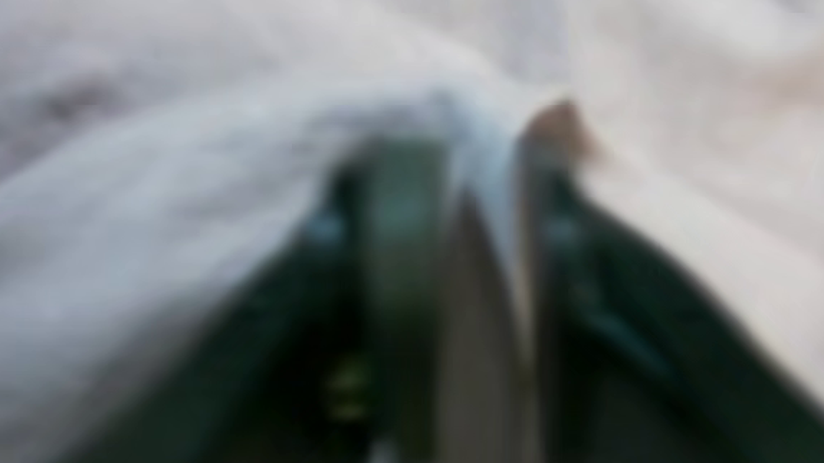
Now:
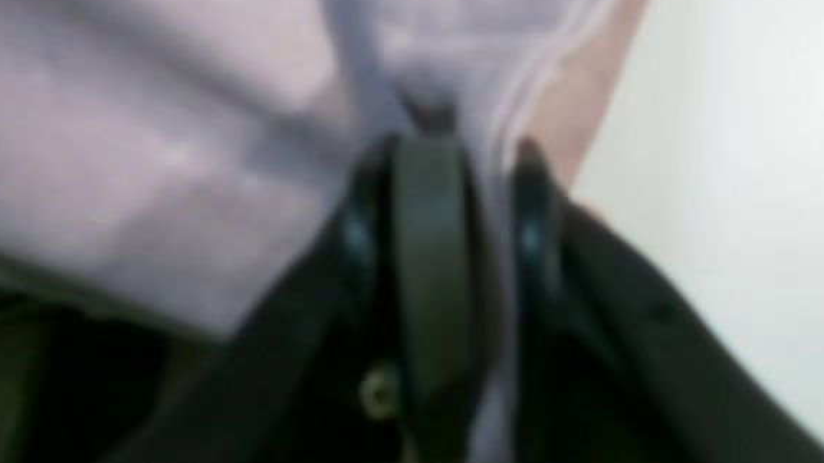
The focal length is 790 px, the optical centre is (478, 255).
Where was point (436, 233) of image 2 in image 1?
moved
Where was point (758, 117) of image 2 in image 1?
out of view
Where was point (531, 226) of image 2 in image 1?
on the gripper
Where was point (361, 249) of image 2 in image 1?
on the gripper
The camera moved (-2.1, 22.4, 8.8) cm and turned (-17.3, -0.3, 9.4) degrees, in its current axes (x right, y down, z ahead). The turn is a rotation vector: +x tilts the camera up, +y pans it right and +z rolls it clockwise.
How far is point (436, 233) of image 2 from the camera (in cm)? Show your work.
Match in image 1: it moved, so can't triangulate
Depth by eye ≈ 9.3 cm
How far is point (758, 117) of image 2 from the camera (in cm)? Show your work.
Match in image 1: out of view, so can't triangulate
Depth by eye ≈ 13.8 cm
